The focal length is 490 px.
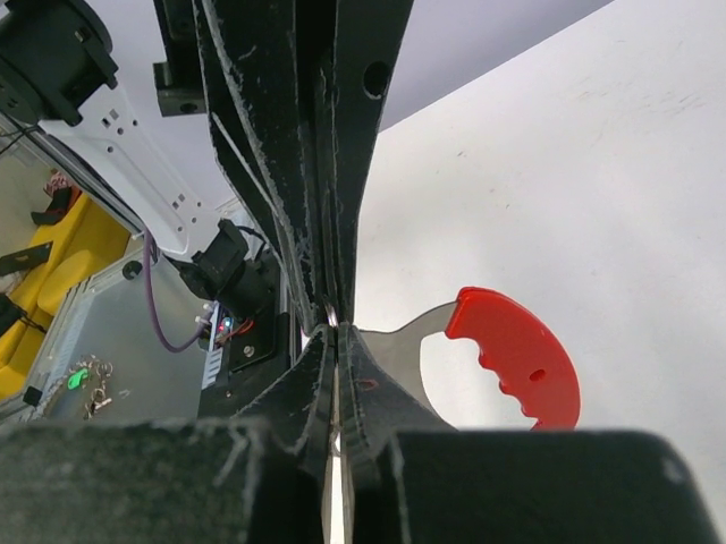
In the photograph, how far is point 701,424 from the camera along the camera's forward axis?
13.02 inches

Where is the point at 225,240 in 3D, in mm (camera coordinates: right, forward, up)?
(-174, 612, 39)

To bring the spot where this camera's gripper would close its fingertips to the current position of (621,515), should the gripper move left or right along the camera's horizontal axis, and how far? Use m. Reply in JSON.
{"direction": "right", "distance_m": 0.023}

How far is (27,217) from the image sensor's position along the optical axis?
3041mm

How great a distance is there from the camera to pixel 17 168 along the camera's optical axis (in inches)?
121.00

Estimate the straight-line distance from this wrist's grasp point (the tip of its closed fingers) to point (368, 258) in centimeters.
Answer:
45.8

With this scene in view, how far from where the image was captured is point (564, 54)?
670 mm

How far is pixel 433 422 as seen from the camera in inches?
3.02

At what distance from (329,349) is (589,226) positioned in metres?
0.427

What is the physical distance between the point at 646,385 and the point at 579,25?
55.4cm

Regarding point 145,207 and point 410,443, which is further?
point 145,207

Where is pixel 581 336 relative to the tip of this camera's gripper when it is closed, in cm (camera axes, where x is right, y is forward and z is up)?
(18.8, 26.1, -3.4)

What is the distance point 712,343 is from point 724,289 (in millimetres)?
49

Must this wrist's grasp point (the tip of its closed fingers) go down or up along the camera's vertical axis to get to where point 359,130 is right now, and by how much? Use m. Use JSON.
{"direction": "up", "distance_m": 0.058}

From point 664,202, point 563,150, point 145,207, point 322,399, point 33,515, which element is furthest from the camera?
point 563,150

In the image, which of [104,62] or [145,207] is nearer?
[104,62]

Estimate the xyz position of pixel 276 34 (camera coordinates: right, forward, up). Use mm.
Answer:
(-21, 115, 56)

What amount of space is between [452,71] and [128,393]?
2.274 ft

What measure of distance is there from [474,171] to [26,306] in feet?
8.484

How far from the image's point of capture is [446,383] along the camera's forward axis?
17.43 inches

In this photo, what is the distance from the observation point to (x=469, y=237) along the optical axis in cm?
54.5

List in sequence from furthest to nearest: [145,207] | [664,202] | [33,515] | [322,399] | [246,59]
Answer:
1. [145,207]
2. [664,202]
3. [246,59]
4. [322,399]
5. [33,515]

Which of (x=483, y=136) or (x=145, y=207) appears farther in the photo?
(x=483, y=136)

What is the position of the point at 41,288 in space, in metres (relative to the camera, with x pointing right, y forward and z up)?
(-1.686, 2.477, -0.086)

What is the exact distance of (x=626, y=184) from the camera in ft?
1.591

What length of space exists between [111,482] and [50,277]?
9.857 ft

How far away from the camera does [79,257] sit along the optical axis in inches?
99.30
